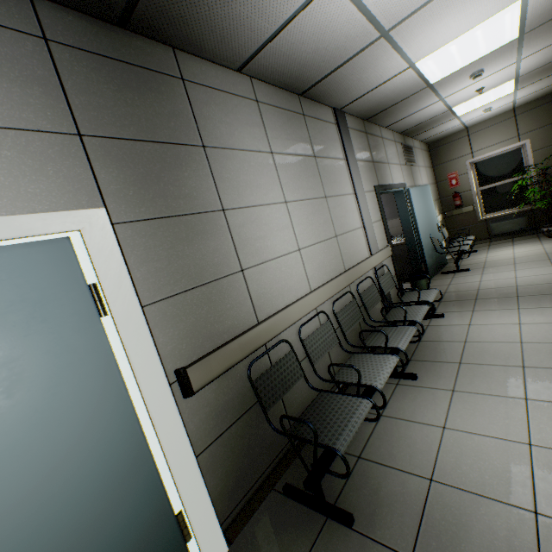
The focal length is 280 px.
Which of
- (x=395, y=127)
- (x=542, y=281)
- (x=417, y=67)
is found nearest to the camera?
(x=417, y=67)

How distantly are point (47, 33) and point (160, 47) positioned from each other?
27.8 inches

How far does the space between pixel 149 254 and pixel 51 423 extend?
921 millimetres

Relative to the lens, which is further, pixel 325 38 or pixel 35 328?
pixel 325 38

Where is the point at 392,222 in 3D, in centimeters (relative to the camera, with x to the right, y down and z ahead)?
(406, -187, 958)

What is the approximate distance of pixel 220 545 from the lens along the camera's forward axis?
170cm

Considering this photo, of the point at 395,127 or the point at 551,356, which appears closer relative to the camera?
the point at 551,356

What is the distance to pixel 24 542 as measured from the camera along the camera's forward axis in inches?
43.6

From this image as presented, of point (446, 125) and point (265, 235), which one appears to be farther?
point (446, 125)

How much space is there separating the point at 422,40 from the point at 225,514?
14.6 ft

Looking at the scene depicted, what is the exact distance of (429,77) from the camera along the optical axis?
372 centimetres

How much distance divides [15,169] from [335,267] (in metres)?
2.80

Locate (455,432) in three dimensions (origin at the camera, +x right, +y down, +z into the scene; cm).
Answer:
(136, 118, 209)

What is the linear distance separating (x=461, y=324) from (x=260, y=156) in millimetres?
3371

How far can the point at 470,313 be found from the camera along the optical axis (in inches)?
155

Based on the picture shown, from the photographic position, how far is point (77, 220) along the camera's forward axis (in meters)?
1.39

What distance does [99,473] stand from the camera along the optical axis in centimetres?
132

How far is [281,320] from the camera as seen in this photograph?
2.36m

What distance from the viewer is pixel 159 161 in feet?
5.87

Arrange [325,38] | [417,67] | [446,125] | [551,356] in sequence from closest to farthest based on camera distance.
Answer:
[325,38] < [551,356] < [417,67] < [446,125]

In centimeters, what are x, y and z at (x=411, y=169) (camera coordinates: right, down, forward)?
(323, -254, 657)

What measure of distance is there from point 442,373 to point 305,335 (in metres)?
1.47

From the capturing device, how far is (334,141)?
3.71 meters
